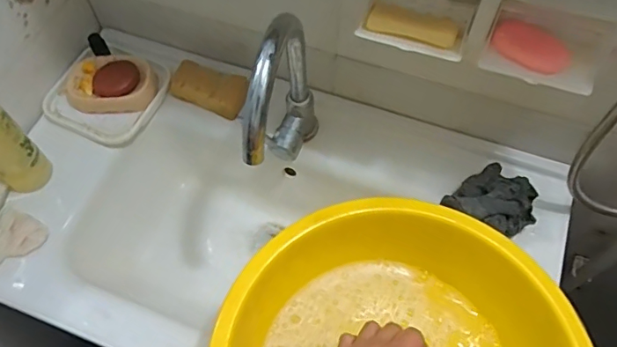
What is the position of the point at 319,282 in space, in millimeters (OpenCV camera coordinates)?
(13, 141, 639)

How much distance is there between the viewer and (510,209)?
2.184 feet

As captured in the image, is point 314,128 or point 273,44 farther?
point 314,128

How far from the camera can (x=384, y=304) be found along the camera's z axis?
0.625 metres

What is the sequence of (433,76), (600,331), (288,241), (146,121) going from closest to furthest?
(288,241)
(433,76)
(146,121)
(600,331)

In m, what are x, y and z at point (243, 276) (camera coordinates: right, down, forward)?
(-0.070, 0.111, 0.527)

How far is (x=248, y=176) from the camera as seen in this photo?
2.680 feet

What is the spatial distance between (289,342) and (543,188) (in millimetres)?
425

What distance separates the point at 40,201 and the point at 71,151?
87 mm

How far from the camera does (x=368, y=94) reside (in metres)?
0.765

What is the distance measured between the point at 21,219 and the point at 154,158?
0.213 m

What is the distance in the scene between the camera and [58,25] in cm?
76.8

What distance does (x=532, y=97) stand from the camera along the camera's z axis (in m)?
0.658

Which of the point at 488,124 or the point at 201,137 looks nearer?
the point at 488,124

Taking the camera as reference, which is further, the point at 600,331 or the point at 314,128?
the point at 600,331

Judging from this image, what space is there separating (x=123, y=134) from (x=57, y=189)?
127 millimetres

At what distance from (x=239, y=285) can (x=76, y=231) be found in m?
0.349

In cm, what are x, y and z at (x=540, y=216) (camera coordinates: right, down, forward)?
(32.7, 6.0, 70.7)

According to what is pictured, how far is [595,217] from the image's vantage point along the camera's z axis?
84.1 centimetres

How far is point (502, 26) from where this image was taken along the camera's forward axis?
549 millimetres

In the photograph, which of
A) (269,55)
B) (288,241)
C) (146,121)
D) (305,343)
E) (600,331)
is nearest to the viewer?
(269,55)

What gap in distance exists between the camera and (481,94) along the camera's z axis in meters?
0.695

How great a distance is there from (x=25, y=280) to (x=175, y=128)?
0.315 metres
